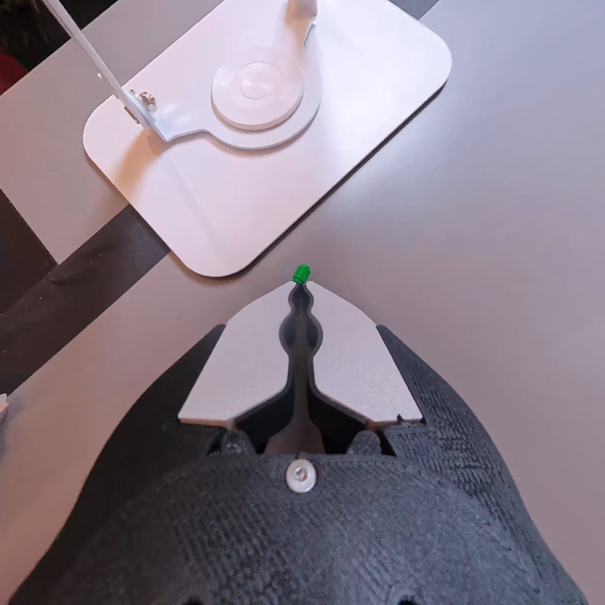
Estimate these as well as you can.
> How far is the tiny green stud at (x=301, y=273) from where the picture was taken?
Around 14.3 centimeters.
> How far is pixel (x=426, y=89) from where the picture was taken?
Around 16.6 centimeters.
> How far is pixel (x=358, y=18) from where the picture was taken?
Around 17.9 centimeters.
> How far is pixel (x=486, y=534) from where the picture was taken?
Around 4.3 centimeters.
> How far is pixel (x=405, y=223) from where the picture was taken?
Around 15.7 centimeters.
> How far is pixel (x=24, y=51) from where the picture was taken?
Around 117.5 centimeters.
